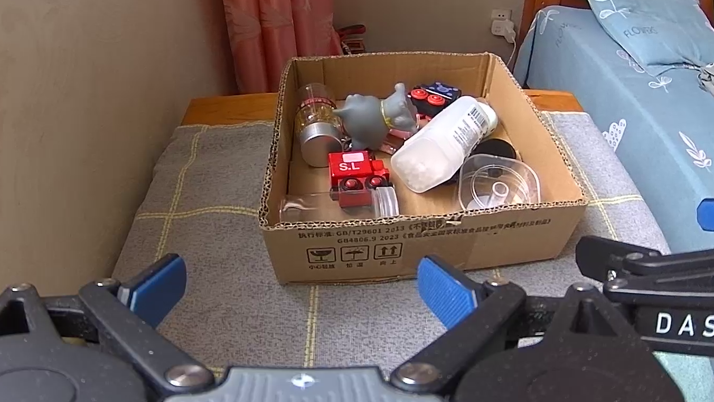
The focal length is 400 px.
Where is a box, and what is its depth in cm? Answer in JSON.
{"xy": [366, 248], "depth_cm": 27.3}
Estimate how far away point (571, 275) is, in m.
0.280
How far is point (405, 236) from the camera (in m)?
0.263
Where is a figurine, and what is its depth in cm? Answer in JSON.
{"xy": [366, 117], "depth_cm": 36.8}
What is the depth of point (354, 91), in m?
0.468
